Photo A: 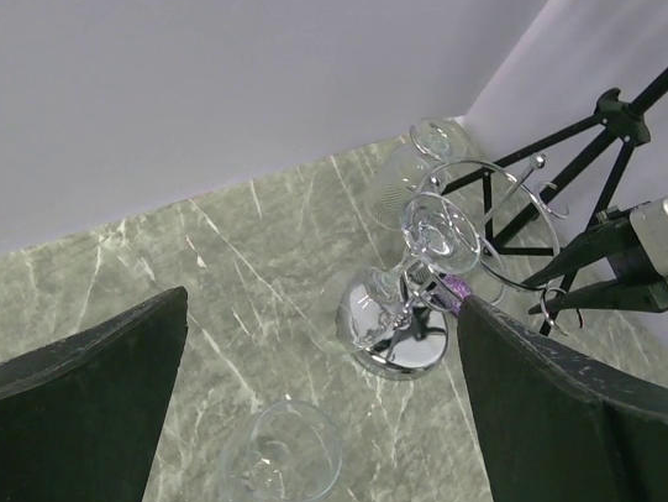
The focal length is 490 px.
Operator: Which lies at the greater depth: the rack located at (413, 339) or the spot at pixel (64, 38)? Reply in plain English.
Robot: The rack located at (413, 339) is deeper.
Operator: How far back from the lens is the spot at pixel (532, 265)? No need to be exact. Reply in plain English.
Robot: Estimated at 79 cm.
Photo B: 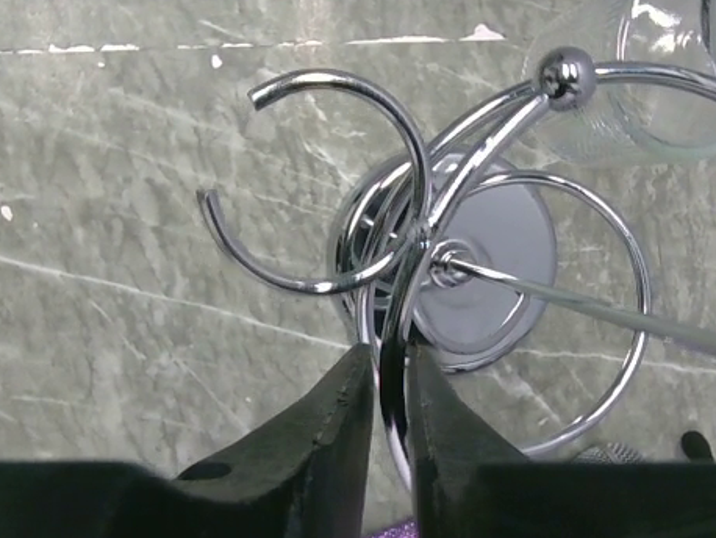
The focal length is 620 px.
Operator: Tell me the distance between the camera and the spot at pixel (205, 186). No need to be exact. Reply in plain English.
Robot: That's 37 cm.
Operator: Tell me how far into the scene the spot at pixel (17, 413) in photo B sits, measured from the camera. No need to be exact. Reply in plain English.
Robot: Roughly 37 cm from the viewpoint.
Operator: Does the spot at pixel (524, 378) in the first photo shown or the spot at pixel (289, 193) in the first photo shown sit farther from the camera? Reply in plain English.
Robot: the spot at pixel (289, 193) in the first photo shown
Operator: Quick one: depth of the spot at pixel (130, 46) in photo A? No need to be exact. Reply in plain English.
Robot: The camera is 41 cm from the spot at pixel (130, 46) in photo A.
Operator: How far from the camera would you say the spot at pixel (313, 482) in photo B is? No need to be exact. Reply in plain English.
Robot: 7 cm from the camera.
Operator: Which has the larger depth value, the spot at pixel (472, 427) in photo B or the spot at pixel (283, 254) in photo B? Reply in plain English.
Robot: The spot at pixel (283, 254) in photo B sits farther back.
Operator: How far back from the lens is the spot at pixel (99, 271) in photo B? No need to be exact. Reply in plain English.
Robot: It's 37 cm away.
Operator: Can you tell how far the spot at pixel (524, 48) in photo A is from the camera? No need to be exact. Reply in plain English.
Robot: 84 cm, roughly.
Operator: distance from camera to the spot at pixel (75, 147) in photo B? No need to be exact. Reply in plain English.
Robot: Close to 36 cm.
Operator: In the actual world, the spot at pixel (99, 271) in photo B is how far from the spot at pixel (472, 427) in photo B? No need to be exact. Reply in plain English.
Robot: Roughly 32 cm in a straight line.
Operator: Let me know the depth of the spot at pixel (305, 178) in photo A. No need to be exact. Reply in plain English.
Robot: Close to 71 cm.
